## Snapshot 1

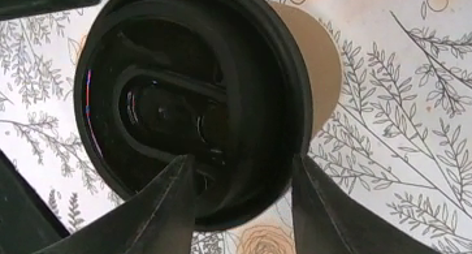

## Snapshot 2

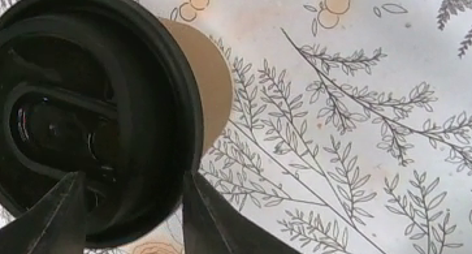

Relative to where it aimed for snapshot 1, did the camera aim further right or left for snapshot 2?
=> right
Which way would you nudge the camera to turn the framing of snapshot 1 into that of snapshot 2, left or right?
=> right
